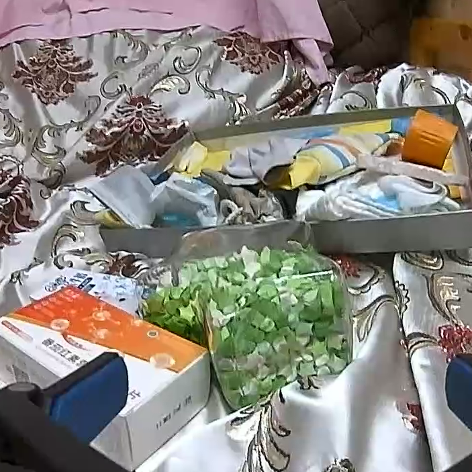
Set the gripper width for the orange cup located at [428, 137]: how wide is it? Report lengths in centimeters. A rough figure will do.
I'd put it at 4 cm.

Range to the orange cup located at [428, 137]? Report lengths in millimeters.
Approximately 408 mm.

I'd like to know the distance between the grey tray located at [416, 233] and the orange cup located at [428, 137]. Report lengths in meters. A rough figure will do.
roughly 0.09 m

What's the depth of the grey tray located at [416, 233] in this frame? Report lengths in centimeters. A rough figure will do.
Looks like 39 cm.

